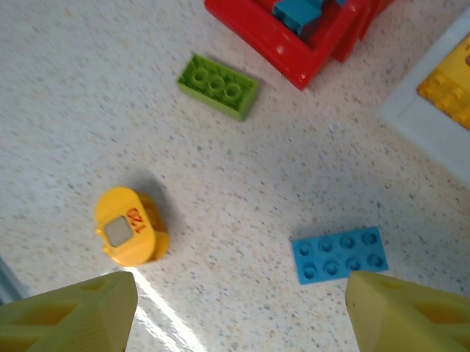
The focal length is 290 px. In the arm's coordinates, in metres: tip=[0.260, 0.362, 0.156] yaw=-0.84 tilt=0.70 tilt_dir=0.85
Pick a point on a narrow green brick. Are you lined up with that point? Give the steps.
Narrow green brick: at (221, 87)
Going straight down, the gripper lands at: (257, 263)
Gap right in the image ≈ -0.025 m
Gap up in the image ≈ 0.142 m
Image right, in the arm's axes = (cos(yaw), sin(yaw)) = (cos(-0.84), sin(-0.84)) = (0.667, -0.745)
Image up, in the arm's axes = (-sin(yaw), cos(yaw)) = (0.745, 0.667)
Move = gap right * image right + gap up * image up = -0.025 * (0.667, -0.745) + 0.142 * (0.745, 0.667) = (0.089, 0.113) m
New position = tip + move = (0.260, 0.362) + (0.089, 0.113) = (0.349, 0.475) m
Distance to move = sqrt(0.089^2 + 0.113^2) = 0.144 m
Lined up (within 0.02 m)? 0.144 >= 0.02, so no
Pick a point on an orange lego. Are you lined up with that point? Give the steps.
Orange lego: at (131, 227)
Going straight down, the gripper lands at: (257, 263)
Gap right in the image ≈ -0.092 m
Gap up in the image ≈ 0.028 m
Image right, in the arm's axes = (cos(yaw), sin(yaw)) = (cos(-0.84), sin(-0.84)) = (0.667, -0.745)
Image up, in the arm's axes = (-sin(yaw), cos(yaw)) = (0.745, 0.667)
Move = gap right * image right + gap up * image up = -0.092 * (0.667, -0.745) + 0.028 * (0.745, 0.667) = (-0.041, 0.087) m
New position = tip + move = (0.260, 0.362) + (-0.041, 0.087) = (0.219, 0.449) m
Distance to move = sqrt((-0.041)^2 + 0.087^2) = 0.096 m
Lined up (within 0.02 m)? 0.096 >= 0.02, so no
